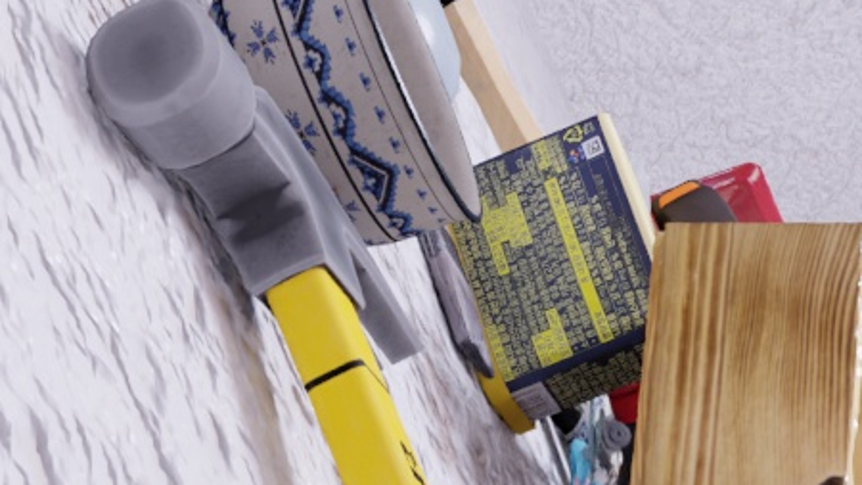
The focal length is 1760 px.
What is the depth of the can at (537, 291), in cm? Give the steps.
Opposite edges: (552, 133), (550, 416)
True span ≈ 14.6 cm
Span in the image = sqrt((552 - 550)^2 + (416 - 133)^2) = 283 px
Depth = focal length * true span / span in the image = 1760 * 14.6 / 283 = 90.8 cm
